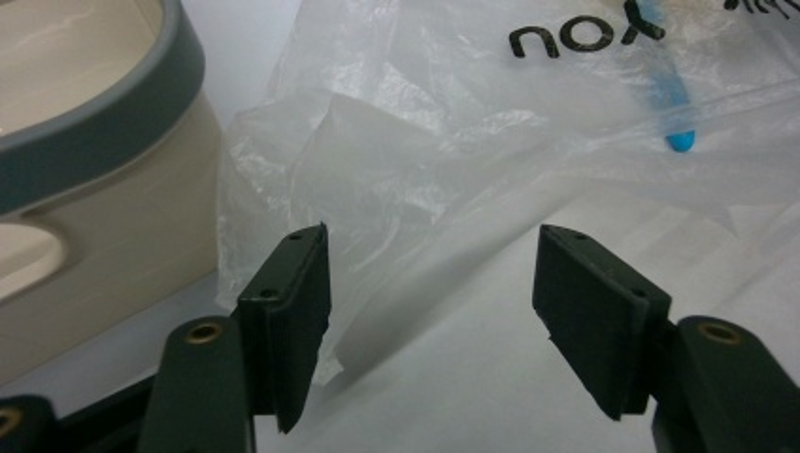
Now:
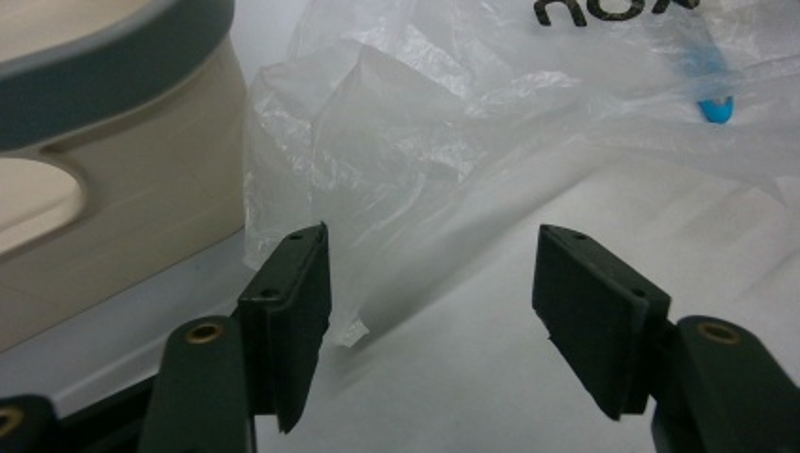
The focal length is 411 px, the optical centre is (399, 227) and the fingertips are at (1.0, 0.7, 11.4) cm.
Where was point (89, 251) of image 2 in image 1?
[73, 297]
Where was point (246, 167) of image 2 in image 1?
[219, 210]
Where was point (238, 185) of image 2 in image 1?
[212, 230]
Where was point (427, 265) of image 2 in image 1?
[403, 304]
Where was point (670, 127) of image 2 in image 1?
[634, 157]
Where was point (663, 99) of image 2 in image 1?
[626, 136]
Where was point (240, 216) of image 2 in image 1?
[213, 258]
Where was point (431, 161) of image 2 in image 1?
[405, 204]
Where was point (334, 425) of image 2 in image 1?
out of view
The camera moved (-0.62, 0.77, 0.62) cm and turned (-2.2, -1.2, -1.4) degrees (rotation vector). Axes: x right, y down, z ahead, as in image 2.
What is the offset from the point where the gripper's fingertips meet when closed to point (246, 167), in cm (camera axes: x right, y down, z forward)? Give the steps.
Same point in image 1: (219, 210)
Lens distortion: small
With the camera's turn undone = (219, 210) rotated by (2.2, 1.2, 1.4) degrees = (229, 190)
Disparity in y = 190 - 167 = 23 px
Pixels from centre = 190 - 227 = -37 px
Depth = (focal length * move down - pixels from centre * move ahead) / disparity = (411 * 0.77 - (-37) * 0.62) / 23 = (316.47 - (-22.94)) / 23 = 339.41 / 23 = 14.8 cm
Right of the camera = (x - centre x) * depth / focal length = (246 - 399) * 14.8 / 411 = -5.5 cm
Down from the camera = (y - centre y) * depth / focal length = (167 - 227) * 14.8 / 411 = -2.2 cm
From the fingertips = (right, down, depth) - fingertips = (-5.5, -2.2, 14.8) - (1.0, 0.7, 11.4) = (-6.5, -2.9, 3.4) cm
Between the fingers? no
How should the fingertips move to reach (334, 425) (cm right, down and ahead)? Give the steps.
Same point in image 1: out of view, so can't triangulate
Estimated depth: about 12.8 cm
Right of the camera = (x - centre x) * depth / focal length = (334 - 399) * 12.8 / 411 = -2.0 cm
Down from the camera = (y - centre y) * depth / focal length = (425 - 227) * 12.8 / 411 = 6.2 cm
From the fingertips = (right, down, depth) - fingertips = (-2.0, 6.2, 12.8) - (1.0, 0.7, 11.4) = (-3.0, 5.5, 1.4) cm
Between the fingers? no
